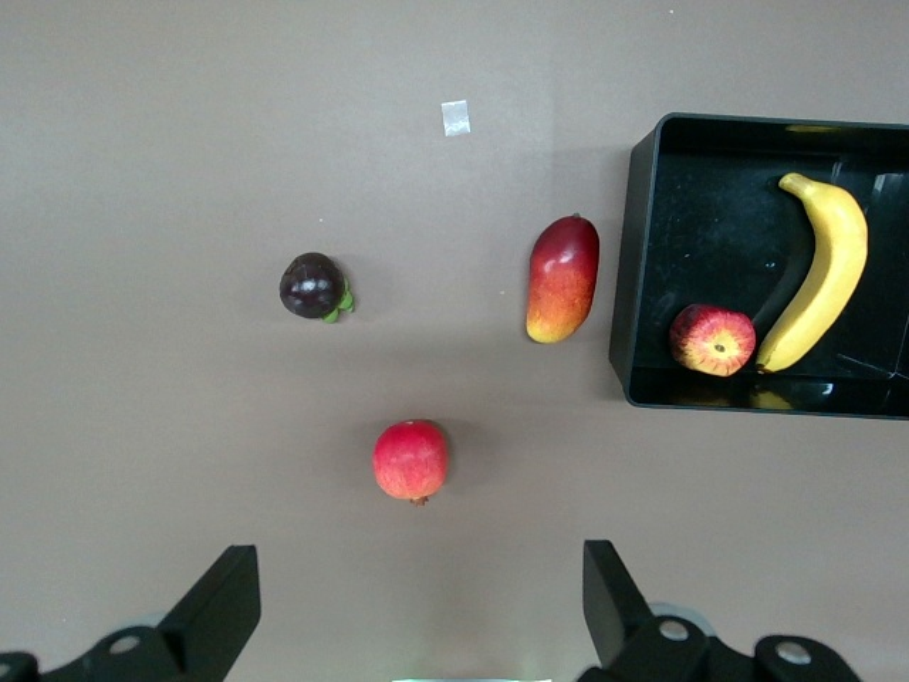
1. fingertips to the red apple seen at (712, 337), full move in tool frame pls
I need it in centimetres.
right: 24.1 cm, up: 4.1 cm, forward: 34.3 cm
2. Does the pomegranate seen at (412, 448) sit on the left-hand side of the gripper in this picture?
yes
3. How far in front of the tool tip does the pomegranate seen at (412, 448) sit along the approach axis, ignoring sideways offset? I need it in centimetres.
36.9 cm
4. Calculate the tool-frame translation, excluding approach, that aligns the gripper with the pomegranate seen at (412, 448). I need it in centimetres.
left: 3.6 cm, down: 6.9 cm
